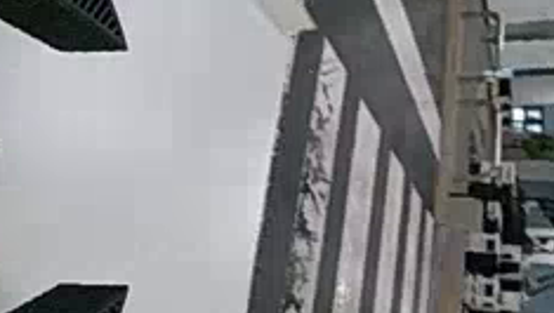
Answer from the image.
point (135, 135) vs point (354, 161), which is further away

Point (354, 161)

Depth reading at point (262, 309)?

2.28m

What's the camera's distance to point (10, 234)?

0.35m

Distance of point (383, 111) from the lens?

4.10m

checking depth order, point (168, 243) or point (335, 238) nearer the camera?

Point (168, 243)

